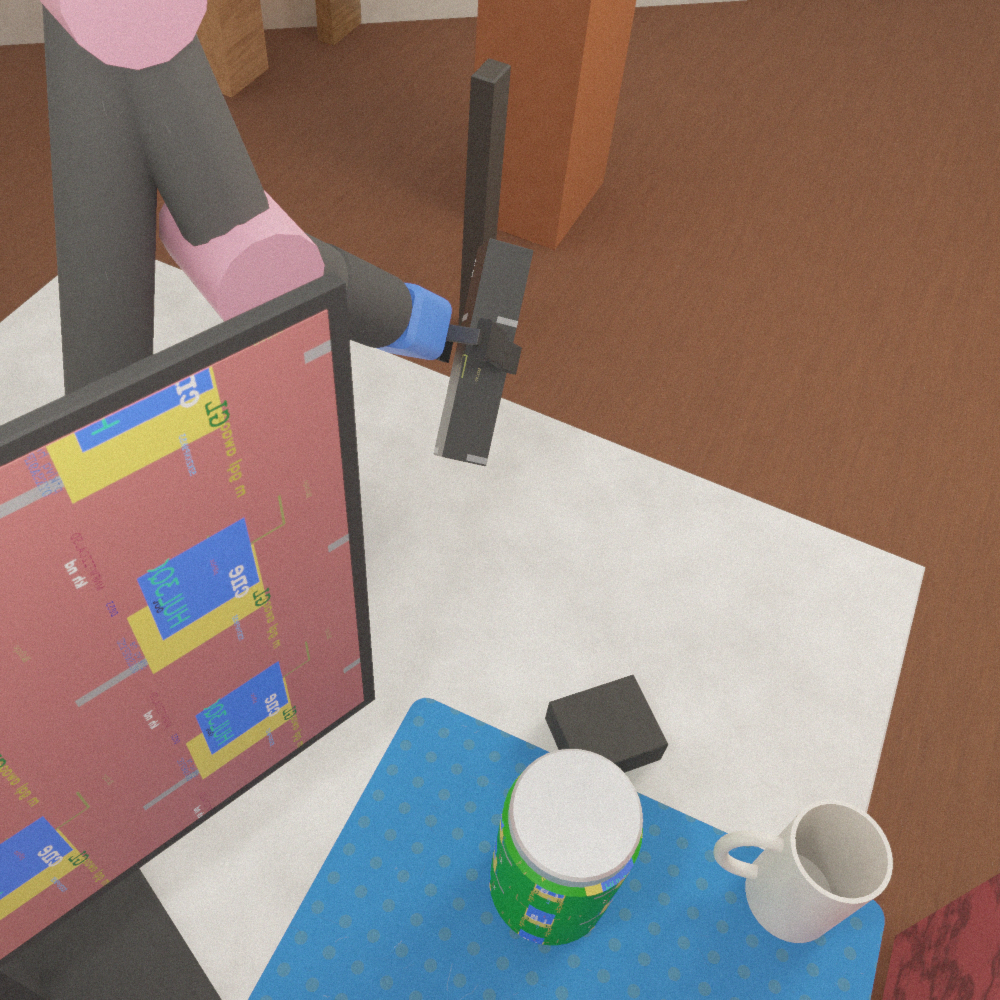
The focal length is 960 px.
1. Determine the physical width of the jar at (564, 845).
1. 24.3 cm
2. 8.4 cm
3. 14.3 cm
2
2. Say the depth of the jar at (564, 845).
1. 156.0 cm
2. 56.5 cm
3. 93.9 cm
2
